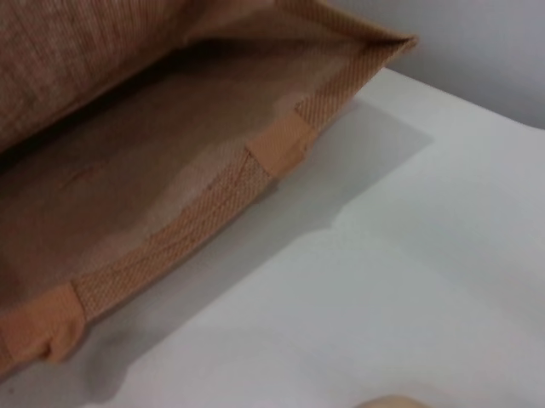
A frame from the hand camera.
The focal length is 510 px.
Compare the depth of pixel (479, 315) and pixel (300, 95). Which is farther? -> pixel (300, 95)
Compare the depth of pixel (24, 353) and pixel (184, 354). Which is farther? -> pixel (184, 354)
Compare the depth of pixel (474, 187) and pixel (479, 308). Which is farther? -> pixel (474, 187)
